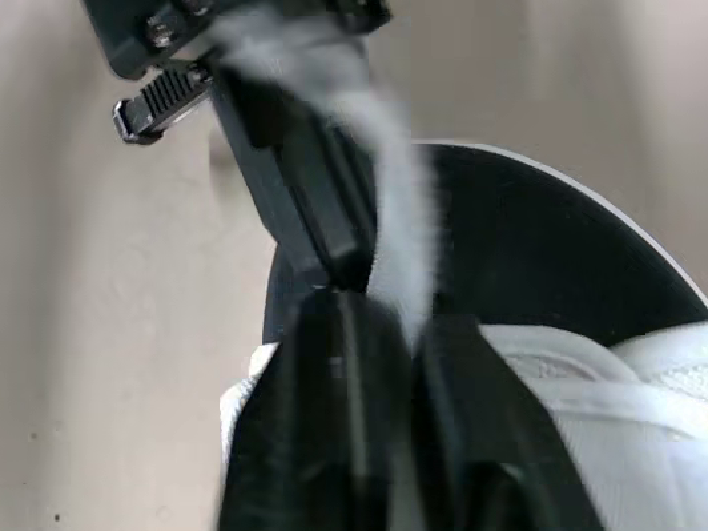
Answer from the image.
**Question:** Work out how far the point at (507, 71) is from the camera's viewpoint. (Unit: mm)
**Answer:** 132

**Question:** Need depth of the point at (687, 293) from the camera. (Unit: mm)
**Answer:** 101

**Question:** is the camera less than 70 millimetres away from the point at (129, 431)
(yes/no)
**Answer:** No.

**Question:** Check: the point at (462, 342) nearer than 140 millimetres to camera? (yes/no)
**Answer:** Yes.

